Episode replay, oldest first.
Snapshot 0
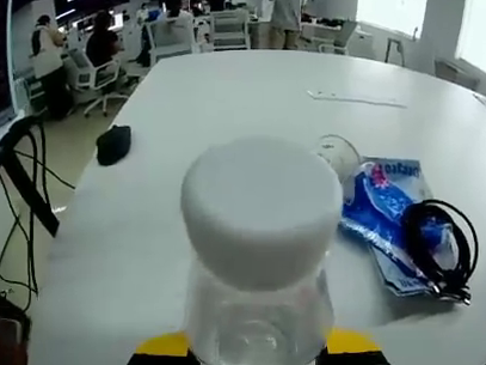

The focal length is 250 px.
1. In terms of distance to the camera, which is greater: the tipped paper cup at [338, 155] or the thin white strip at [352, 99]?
the thin white strip
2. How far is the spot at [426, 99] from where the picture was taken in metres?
Roughly 0.652 metres from the viewpoint.
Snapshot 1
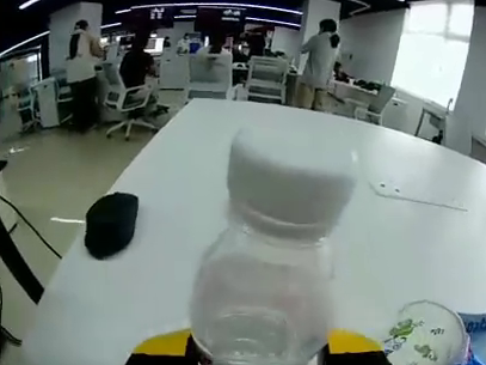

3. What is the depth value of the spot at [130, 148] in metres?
Looks like 2.328 metres.
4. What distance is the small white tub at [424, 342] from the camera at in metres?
It's roughly 0.113 metres from the lens.
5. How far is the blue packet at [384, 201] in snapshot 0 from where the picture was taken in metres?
0.258 metres or so.
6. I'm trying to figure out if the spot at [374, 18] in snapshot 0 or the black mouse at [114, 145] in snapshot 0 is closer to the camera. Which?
The black mouse at [114, 145] in snapshot 0, I think.
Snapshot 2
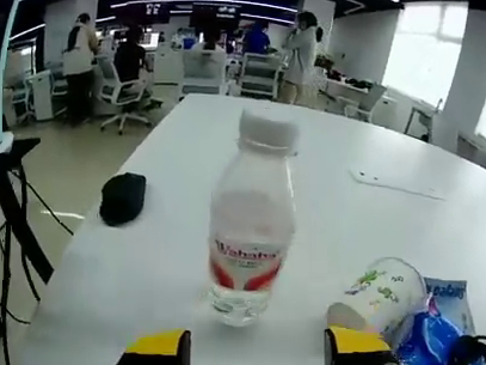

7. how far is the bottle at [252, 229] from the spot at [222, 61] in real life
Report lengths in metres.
Close to 2.491 metres.
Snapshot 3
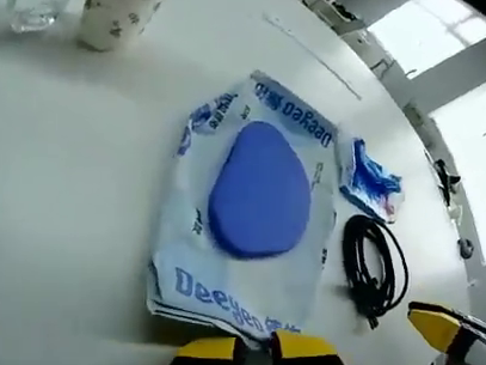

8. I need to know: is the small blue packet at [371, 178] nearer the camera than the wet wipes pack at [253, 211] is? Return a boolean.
False
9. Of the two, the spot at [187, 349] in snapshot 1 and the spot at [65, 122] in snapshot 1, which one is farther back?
The more distant is the spot at [65, 122] in snapshot 1.
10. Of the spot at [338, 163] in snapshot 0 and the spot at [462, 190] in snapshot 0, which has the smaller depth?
Going with the spot at [338, 163] in snapshot 0.
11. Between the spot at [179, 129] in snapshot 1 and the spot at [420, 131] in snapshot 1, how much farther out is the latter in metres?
Looks like 2.162 metres.
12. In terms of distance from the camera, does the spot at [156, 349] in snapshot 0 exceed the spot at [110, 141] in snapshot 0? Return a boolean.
False
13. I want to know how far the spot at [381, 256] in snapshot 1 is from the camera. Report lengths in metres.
Depth: 0.272 metres.
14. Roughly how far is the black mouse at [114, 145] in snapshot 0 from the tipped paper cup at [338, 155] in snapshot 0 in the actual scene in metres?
It comes to 0.327 metres.
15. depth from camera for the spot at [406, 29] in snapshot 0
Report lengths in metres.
2.632 metres from the camera.
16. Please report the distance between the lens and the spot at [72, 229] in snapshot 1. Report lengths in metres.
I'd say 1.321 metres.
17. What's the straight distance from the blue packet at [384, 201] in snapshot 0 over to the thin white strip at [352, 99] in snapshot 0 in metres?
It comes to 0.384 metres.
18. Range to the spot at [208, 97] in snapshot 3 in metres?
It's about 0.190 metres away.
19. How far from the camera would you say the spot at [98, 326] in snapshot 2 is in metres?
I'd say 0.172 metres.
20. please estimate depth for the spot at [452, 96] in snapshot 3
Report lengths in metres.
The depth is 2.111 metres.
